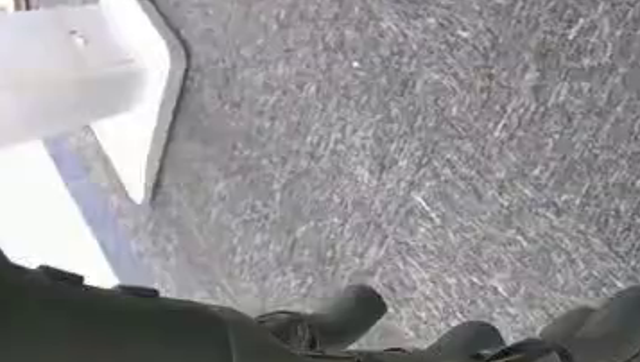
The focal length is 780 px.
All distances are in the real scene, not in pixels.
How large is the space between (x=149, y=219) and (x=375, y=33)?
697 millimetres

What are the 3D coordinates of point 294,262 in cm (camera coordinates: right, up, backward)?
(-3.0, -11.3, -108.2)

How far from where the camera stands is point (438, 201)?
33.09 inches

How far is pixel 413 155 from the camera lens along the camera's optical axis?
0.867 metres

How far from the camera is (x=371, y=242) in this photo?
3.086ft

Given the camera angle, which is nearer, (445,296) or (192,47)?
(445,296)

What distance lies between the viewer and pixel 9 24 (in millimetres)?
1365

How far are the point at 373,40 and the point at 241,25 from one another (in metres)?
0.289

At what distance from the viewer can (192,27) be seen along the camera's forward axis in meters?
1.250

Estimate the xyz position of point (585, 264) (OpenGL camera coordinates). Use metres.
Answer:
(0.246, -0.077, -0.688)

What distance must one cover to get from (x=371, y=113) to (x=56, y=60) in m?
0.638

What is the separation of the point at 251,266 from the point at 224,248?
0.257 ft

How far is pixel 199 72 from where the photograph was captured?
124.1 centimetres

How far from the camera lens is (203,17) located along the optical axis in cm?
122.0

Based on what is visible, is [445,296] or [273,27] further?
[273,27]

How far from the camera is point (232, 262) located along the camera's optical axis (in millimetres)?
1223

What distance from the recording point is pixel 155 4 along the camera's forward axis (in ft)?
4.406

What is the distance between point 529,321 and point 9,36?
0.979 m

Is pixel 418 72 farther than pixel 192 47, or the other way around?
pixel 192 47

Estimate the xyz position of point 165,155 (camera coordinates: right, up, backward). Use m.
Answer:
(-0.249, 0.040, -1.369)

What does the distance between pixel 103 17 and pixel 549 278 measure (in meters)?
0.990
